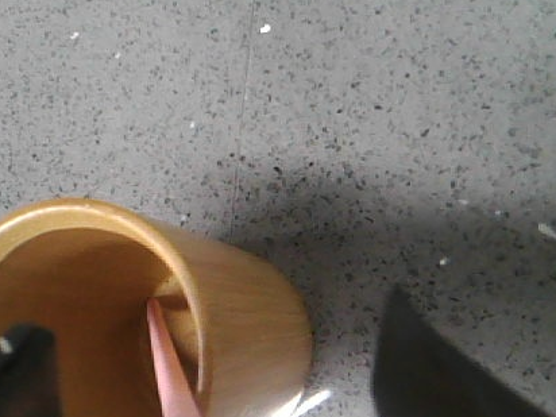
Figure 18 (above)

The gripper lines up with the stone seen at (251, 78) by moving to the right.
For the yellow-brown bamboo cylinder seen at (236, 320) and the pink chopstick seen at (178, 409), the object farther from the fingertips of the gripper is the yellow-brown bamboo cylinder.
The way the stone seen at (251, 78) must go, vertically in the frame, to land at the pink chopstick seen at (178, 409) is down.
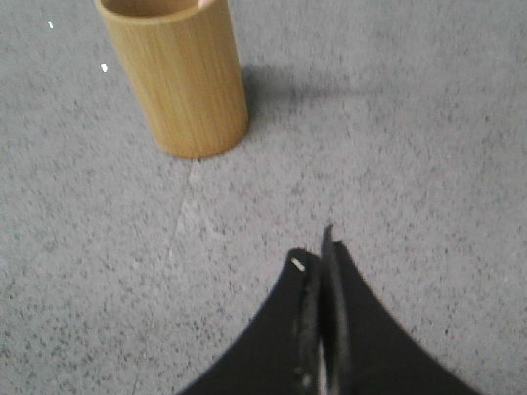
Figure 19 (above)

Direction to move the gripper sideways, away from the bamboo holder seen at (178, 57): right.
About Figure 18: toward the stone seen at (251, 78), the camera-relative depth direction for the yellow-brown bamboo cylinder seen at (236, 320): farther
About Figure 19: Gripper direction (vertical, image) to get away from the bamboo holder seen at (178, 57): down.
